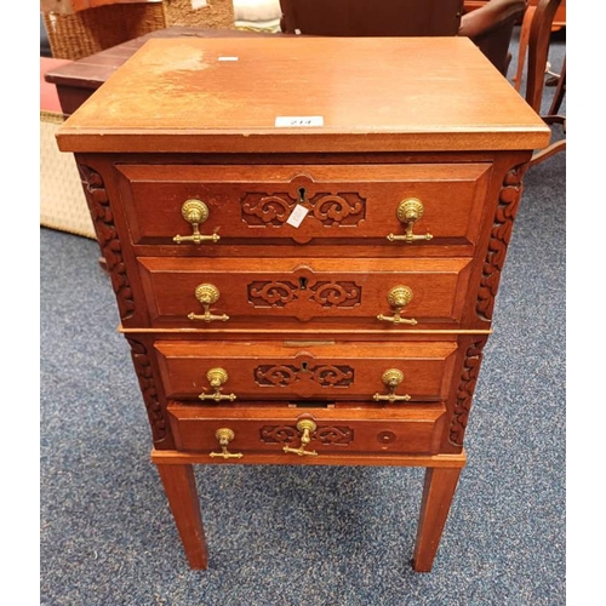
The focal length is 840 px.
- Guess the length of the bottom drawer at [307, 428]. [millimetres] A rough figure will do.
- about 357 mm
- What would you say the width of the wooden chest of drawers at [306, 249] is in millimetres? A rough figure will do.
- about 472 mm
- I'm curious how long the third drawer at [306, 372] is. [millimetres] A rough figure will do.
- about 368 mm
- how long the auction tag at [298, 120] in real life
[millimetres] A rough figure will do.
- about 51 mm
